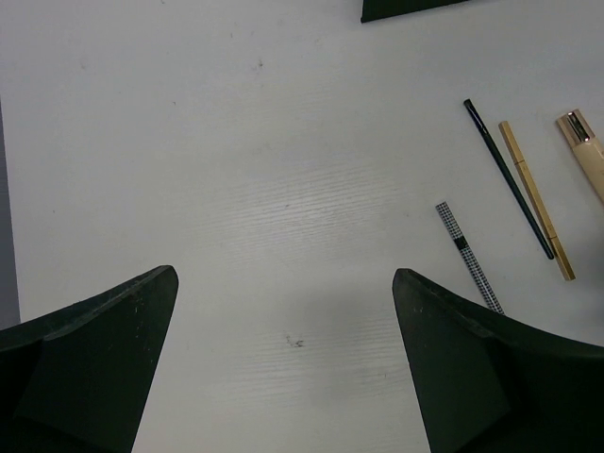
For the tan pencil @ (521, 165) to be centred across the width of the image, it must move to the left.
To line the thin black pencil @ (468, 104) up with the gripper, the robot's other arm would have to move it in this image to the left.
